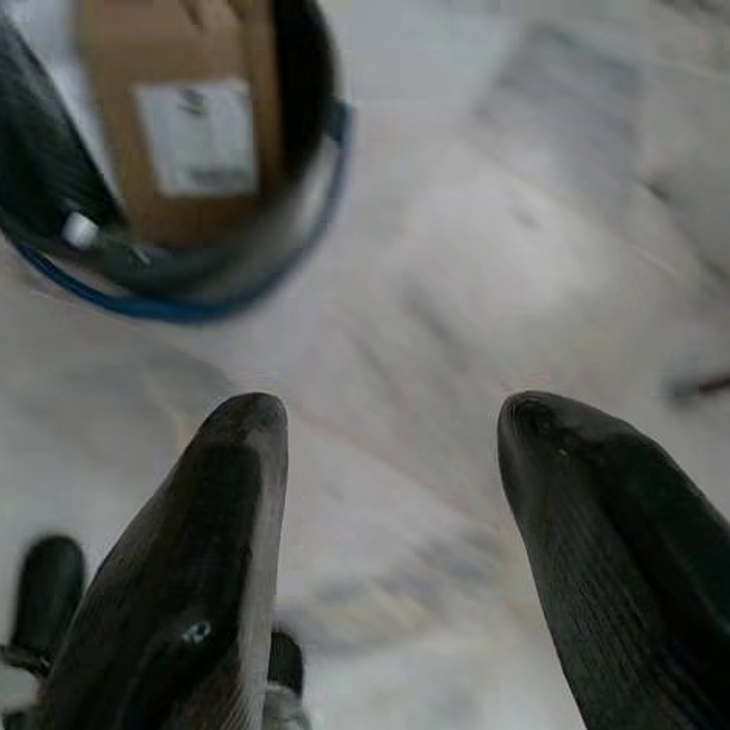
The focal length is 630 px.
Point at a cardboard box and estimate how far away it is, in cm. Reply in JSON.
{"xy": [183, 76], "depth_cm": 47.2}
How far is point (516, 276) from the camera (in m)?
0.693
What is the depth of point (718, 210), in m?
0.781
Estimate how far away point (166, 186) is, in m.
0.540
